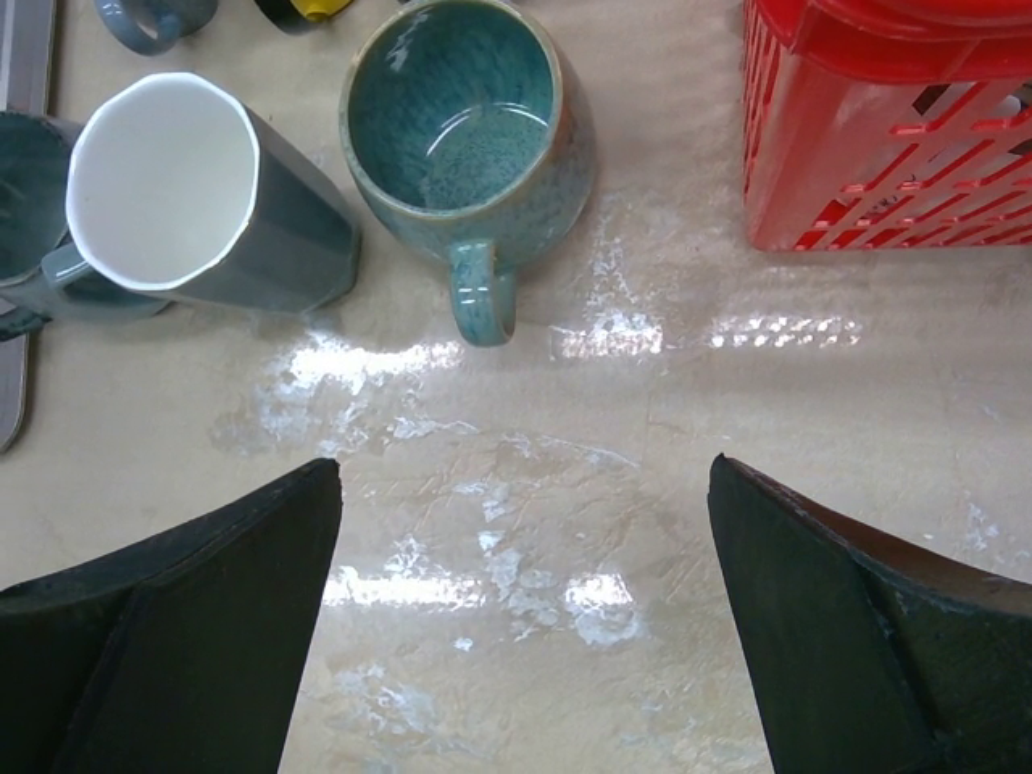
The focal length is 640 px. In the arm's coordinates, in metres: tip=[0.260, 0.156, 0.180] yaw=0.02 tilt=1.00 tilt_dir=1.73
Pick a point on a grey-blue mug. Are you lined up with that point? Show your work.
Grey-blue mug: at (49, 281)
Spot straight below the gripper: (598, 468)
Error right in the picture ~ -0.212 m
Error up in the picture ~ 0.075 m
Picture right, in the arm's axes = (cos(yaw), sin(yaw)) = (cos(0.02), sin(0.02)) = (1.000, 0.020)
Picture up, in the arm's axes = (-sin(yaw), cos(yaw)) = (-0.020, 1.000)
Move = error right * picture right + error up * picture up = -0.212 * (1.000, 0.020) + 0.075 * (-0.020, 1.000) = (-0.213, 0.071) m
Goal = tip + move = (0.260, 0.156) + (-0.213, 0.071) = (0.047, 0.227) m
Length of the move = sqrt((-0.213)**2 + 0.071**2) = 0.225 m
Lined up (within 0.02 m)? 0.225 >= 0.02, so no
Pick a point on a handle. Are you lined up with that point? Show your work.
Handle: at (481, 291)
Spot straight below the gripper: (598, 468)
Error right in the picture ~ -0.038 m
Error up in the picture ~ 0.070 m
Picture right, in the arm's axes = (cos(yaw), sin(yaw)) = (cos(0.02), sin(0.02)) = (1.000, 0.020)
Picture up, in the arm's axes = (-sin(yaw), cos(yaw)) = (-0.020, 1.000)
Move = error right * picture right + error up * picture up = -0.038 * (1.000, 0.020) + 0.070 * (-0.020, 1.000) = (-0.039, 0.069) m
Goal = tip + move = (0.260, 0.156) + (-0.039, 0.069) = (0.221, 0.225) m
Length of the move = sqrt((-0.039)**2 + 0.069**2) = 0.079 m
Lined up (within 0.02 m)? 0.079 >= 0.02, so no
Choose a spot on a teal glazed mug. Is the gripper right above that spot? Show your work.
Teal glazed mug: at (468, 136)
Spot straight below the gripper: (598, 468)
Error right in the picture ~ -0.062 m
Error up in the picture ~ 0.165 m
Picture right, in the arm's axes = (cos(yaw), sin(yaw)) = (cos(0.02), sin(0.02)) = (1.000, 0.020)
Picture up, in the arm's axes = (-sin(yaw), cos(yaw)) = (-0.020, 1.000)
Move = error right * picture right + error up * picture up = -0.062 * (1.000, 0.020) + 0.165 * (-0.020, 1.000) = (-0.065, 0.164) m
Goal = tip + move = (0.260, 0.156) + (-0.065, 0.164) = (0.195, 0.320) m
Length of the move = sqrt((-0.065)**2 + 0.164**2) = 0.176 m
Lined up (within 0.02 m)? 0.176 >= 0.02, so no
